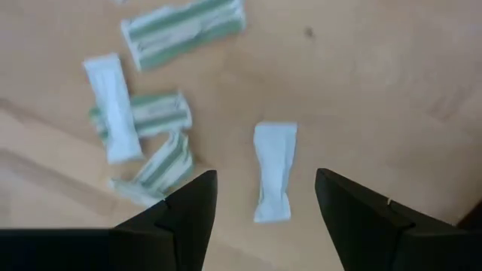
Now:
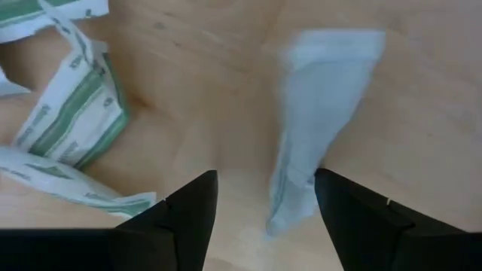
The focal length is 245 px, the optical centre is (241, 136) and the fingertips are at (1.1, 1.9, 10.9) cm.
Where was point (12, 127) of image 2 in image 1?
[133, 173]
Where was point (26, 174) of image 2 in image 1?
[138, 197]
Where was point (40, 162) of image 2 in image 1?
[145, 191]
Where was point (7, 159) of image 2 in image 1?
[129, 189]
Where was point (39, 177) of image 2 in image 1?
[144, 199]
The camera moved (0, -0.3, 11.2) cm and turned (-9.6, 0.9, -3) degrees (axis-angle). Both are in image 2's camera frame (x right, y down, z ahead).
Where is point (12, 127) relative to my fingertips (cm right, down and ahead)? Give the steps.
Same point in image 1: (133, 173)
Lens distortion: small
Without the rotation = (133, 173) rotated by (9.6, -0.9, 3) degrees = (129, 126)
Shift in x = 129 - 12 = 117 px
Pixels from centre = 129 - 241 = -112 px
Depth = (focal length * move right - pixels from centre * move ahead) / shift = (245 * 0 - (-112) * 11.2) / 117 = (0 - (-1254.4)) / 117 = 1254.4 / 117 = 10.7 cm
Right of the camera ~ -10.2 cm
Down from the camera ~ -0.4 cm
From the fingertips = (right, down, depth) - fingertips = (-10.2, -0.4, 10.7) - (1.1, 1.9, 10.9) = (-11.3, -2.3, -0.2) cm
Would closing now pinch that exact spot? no
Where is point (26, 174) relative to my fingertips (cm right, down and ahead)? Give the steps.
Same point in image 1: (138, 197)
Lens distortion: small
Without the rotation = (138, 197) rotated by (9.6, -0.9, 3) degrees = (134, 150)
Shift in x = 134 - 26 = 108 px
Pixels from centre = 134 - 241 = -107 px
Depth = (focal length * move right - pixels from centre * move ahead) / shift = (245 * 0 - (-107) * 11.2) / 108 = (0 - (-1198.4)) / 108 = 1198.4 / 108 = 11.1 cm
Right of the camera ~ -9.9 cm
Down from the camera ~ 1.7 cm
From the fingertips = (right, down, depth) - fingertips = (-9.9, 1.7, 11.1) - (1.1, 1.9, 10.9) = (-11.0, -0.2, 0.2) cm
Would closing now pinch that exact spot? no
